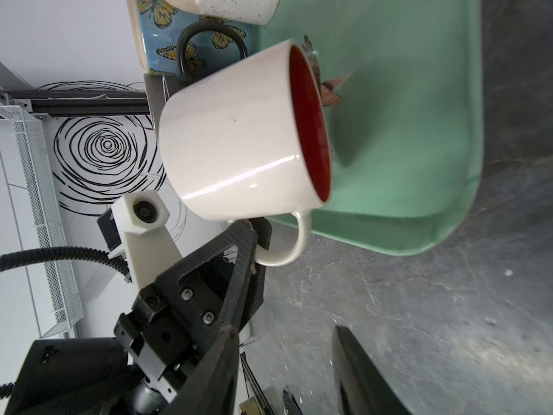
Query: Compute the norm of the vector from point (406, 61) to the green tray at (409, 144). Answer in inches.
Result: 1.4 inches.
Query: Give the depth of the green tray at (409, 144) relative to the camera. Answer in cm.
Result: 11.6 centimeters.
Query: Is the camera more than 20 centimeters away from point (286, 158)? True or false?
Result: False.
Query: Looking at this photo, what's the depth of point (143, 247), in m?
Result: 0.190 meters.
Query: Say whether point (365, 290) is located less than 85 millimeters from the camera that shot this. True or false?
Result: False.
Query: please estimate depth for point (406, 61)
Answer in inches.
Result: 4.3 inches.
